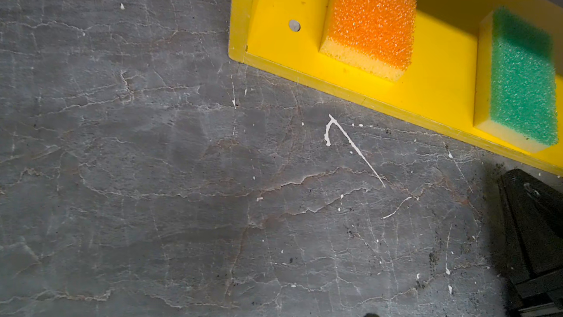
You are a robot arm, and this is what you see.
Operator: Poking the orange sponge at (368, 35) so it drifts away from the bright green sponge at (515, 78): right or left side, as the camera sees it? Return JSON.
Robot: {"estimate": "right"}
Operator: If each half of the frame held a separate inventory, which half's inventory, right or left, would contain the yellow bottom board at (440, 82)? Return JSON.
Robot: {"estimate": "right"}
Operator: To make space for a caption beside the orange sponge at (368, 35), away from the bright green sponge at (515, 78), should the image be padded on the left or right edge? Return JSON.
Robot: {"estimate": "left"}
